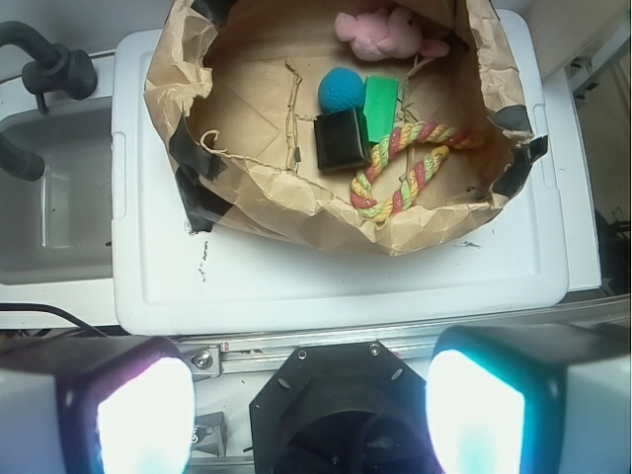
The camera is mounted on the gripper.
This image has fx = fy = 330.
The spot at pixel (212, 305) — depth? Around 30.0 cm.
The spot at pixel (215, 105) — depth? Around 30.5 cm.
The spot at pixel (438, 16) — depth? Around 25.1 cm.
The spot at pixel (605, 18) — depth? Around 20.1 cm.
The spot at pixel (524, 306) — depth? Around 28.8 cm.
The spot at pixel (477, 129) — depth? Around 28.4 cm.
